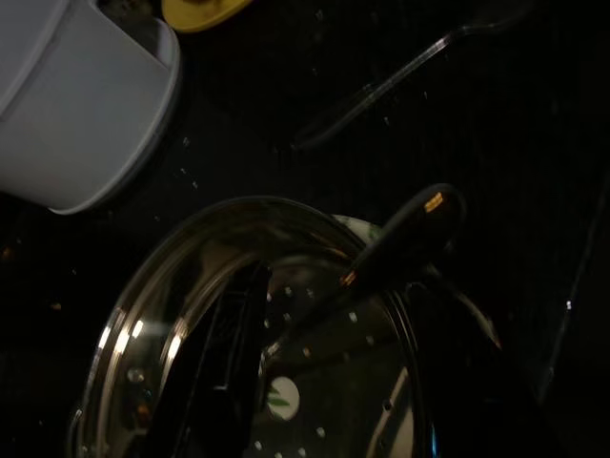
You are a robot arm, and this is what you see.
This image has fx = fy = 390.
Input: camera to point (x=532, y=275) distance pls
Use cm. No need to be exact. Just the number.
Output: 16
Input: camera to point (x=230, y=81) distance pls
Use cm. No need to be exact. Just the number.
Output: 34
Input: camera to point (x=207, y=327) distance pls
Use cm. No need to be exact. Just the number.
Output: 8
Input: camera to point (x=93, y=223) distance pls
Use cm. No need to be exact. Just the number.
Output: 39
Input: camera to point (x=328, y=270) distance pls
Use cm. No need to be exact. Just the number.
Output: 17
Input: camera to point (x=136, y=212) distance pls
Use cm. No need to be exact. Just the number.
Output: 35
